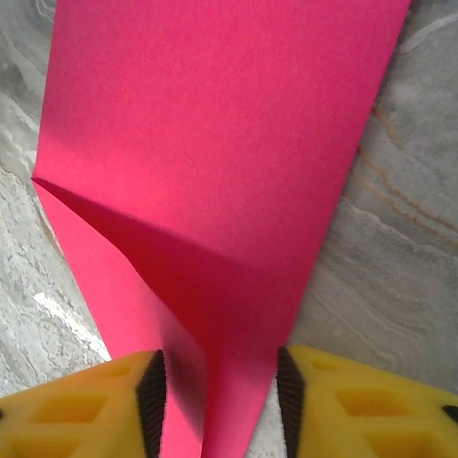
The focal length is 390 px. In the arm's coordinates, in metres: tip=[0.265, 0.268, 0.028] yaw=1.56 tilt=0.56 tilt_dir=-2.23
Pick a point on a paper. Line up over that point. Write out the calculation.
Paper: at (208, 105)
Spot straight below the gripper: (242, 345)
Error right in the picture ~ -0.007 m
Error up in the picture ~ 0.063 m
Picture right, in the arm's axes = (cos(yaw), sin(yaw)) = (cos(1.56), sin(1.56)) = (0.011, 1.000)
Picture up, in the arm's axes = (-sin(yaw), cos(yaw)) = (-1.000, 0.011)
Move = error right * picture right + error up * picture up = -0.007 * (0.011, 1.000) + 0.063 * (-1.000, 0.011) = (-0.063, -0.006) m
New position = tip + move = (0.265, 0.268) + (-0.063, -0.006) = (0.202, 0.262) m
Distance to move = sqrt((-0.063)**2 + (-0.006)**2) = 0.063 m
Already lined up (within 0.02 m)? 0.063 >= 0.02, so no
